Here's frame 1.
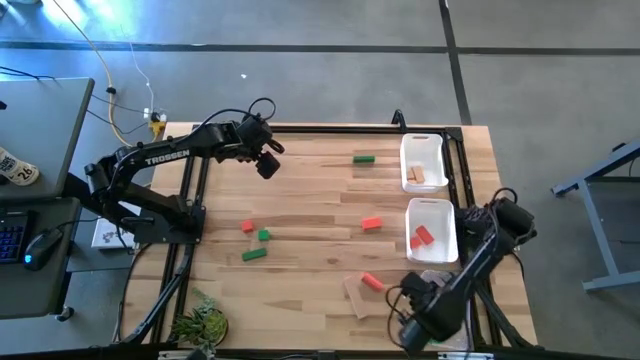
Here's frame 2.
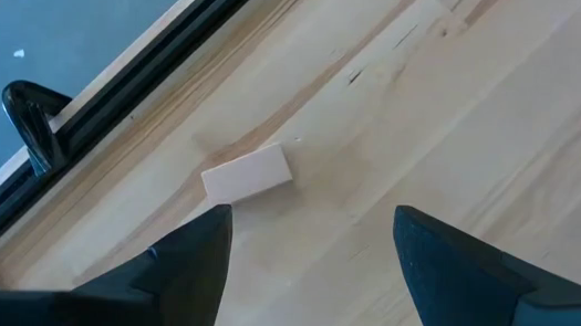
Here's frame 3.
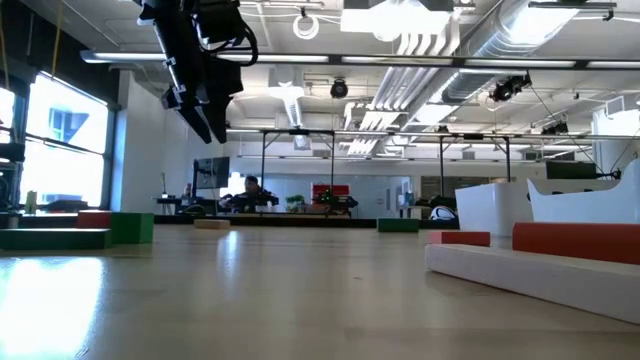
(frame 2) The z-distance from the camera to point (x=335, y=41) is 11 in.
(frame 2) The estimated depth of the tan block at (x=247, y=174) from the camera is 10 in.
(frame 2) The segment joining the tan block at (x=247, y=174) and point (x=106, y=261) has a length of 5 in.
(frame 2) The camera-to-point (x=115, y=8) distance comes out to 51 in.
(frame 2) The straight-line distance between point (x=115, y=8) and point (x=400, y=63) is 53 in.
